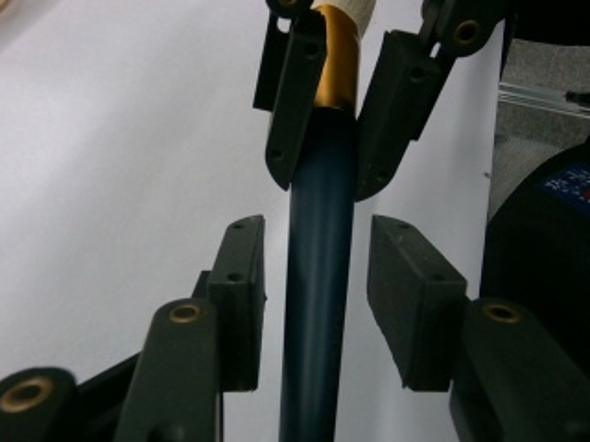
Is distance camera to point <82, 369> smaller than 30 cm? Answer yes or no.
yes
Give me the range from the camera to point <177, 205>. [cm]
About 17 cm.
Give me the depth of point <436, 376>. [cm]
The depth is 7 cm.
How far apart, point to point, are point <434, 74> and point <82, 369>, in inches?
About 6 in apart.
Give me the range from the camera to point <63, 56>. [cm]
23 cm or so.
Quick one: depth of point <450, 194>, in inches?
7 in, roughly.
